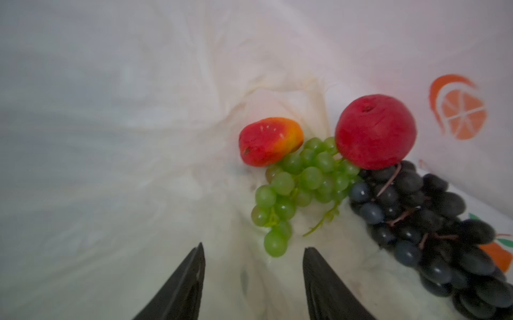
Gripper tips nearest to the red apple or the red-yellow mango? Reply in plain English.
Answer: Closer one's the red-yellow mango.
